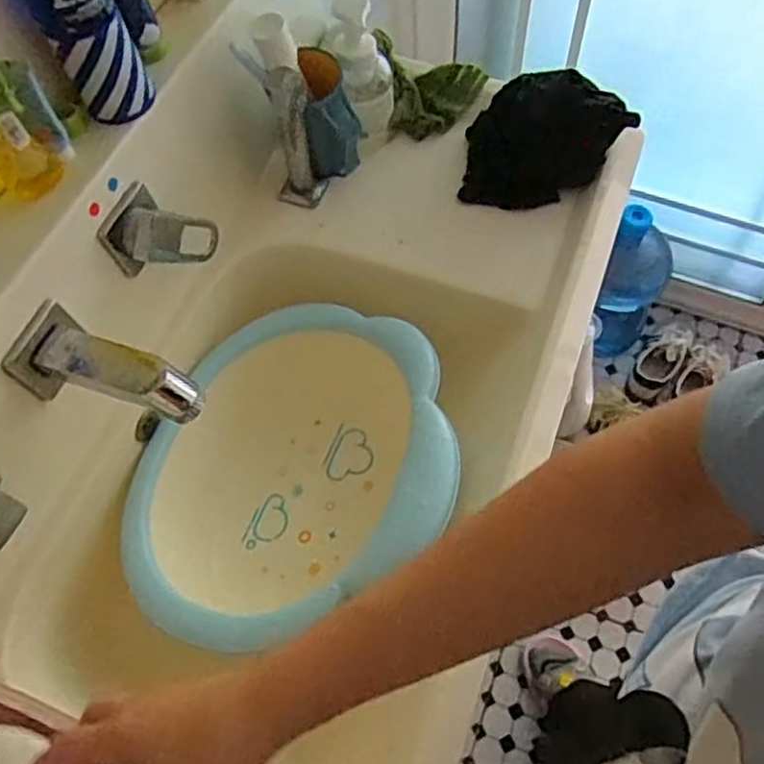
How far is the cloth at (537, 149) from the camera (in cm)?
72.9
